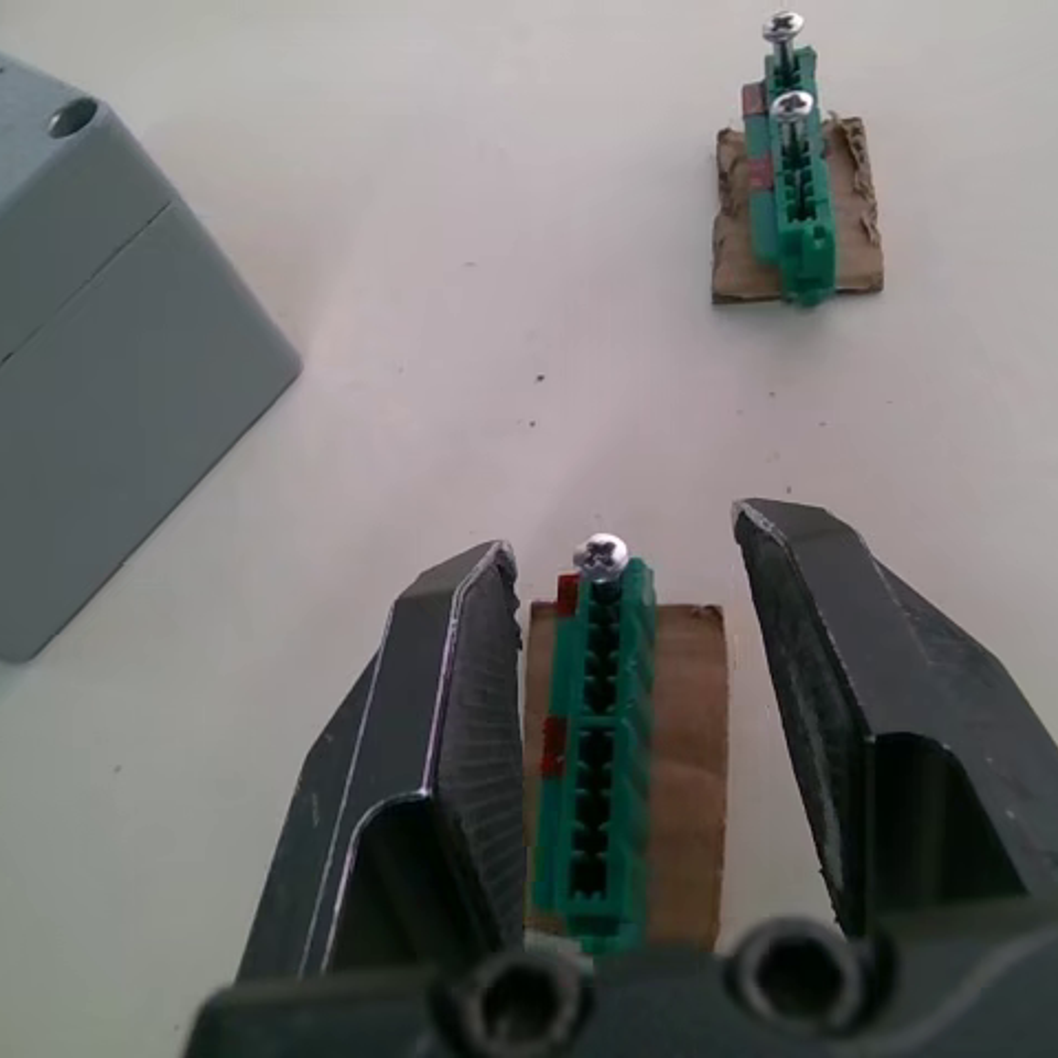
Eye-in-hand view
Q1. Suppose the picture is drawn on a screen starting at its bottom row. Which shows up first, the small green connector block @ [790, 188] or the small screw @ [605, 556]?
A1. the small screw

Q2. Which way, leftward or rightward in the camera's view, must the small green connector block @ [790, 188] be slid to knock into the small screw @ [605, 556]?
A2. leftward

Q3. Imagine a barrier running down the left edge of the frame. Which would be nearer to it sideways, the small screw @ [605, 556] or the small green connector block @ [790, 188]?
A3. the small screw

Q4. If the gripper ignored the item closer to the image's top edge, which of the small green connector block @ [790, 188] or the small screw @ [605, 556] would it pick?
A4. the small screw

